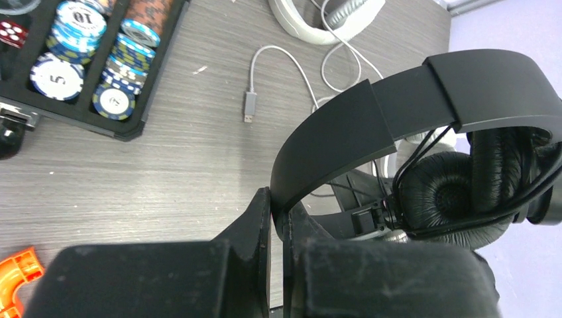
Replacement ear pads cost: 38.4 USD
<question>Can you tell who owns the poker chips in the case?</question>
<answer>No, I can't tell from the photo who owns them.</answer>
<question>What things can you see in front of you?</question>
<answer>I can see black headphones, a case of poker chips with dice, a white cable, a round white object and part of an orange object, all on a wood-grain surface.</answer>
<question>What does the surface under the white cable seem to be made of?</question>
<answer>It seems to be made of wood, or something with a wood-grain finish.</answer>
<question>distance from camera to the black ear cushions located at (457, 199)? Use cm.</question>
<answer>17.8 centimetres</answer>
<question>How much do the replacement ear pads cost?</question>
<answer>The replacement ear pads cost 38.4 USD.</answer>
